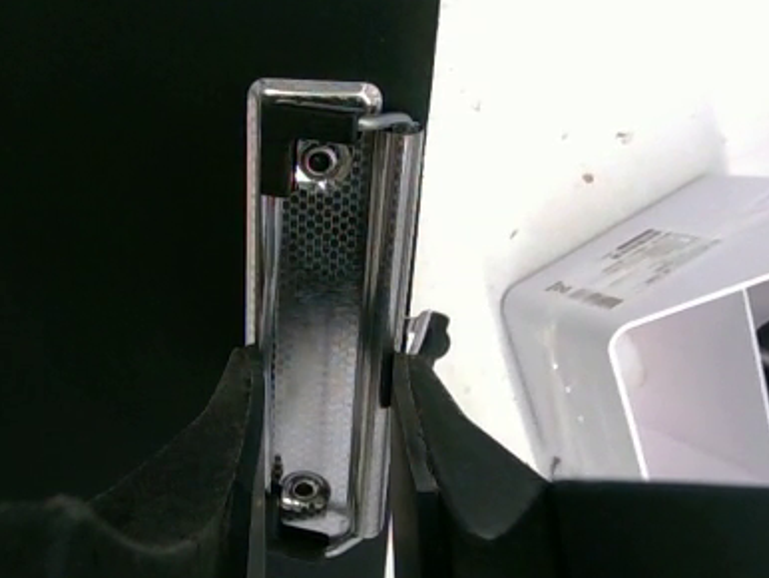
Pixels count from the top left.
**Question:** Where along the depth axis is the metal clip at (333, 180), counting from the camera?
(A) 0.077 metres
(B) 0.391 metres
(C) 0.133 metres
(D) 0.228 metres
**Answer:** (C)

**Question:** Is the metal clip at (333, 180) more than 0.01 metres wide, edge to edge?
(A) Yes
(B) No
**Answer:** (A)

